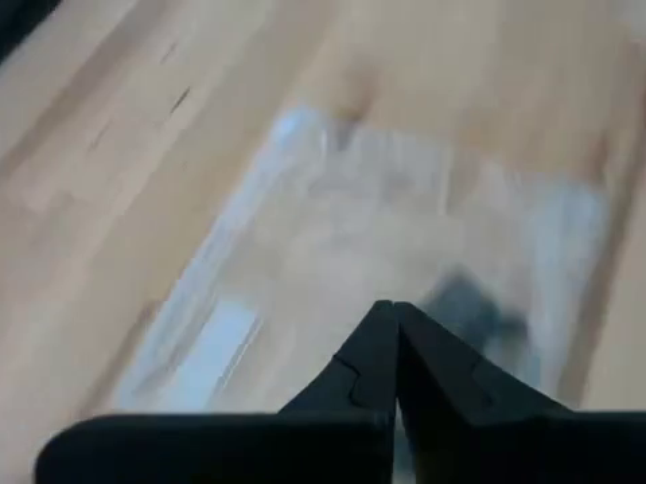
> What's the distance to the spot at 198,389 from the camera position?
17.9 centimeters.
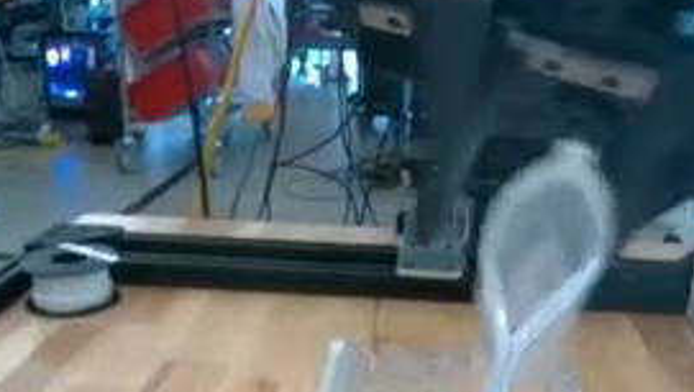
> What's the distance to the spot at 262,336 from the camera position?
56.8 centimeters.
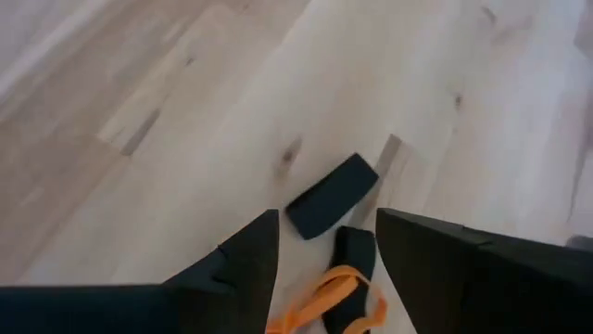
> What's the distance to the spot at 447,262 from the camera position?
6.6 centimeters.
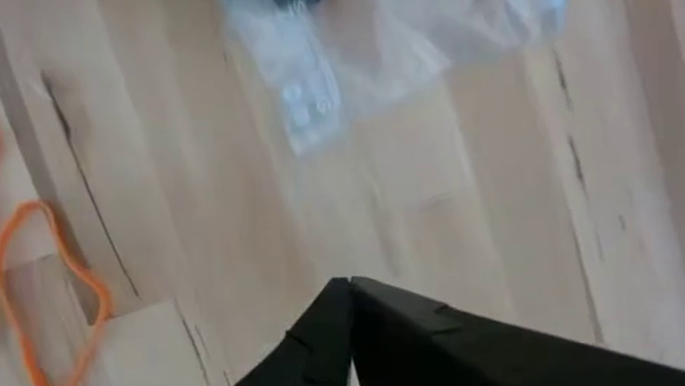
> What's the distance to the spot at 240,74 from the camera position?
18.3 centimeters.
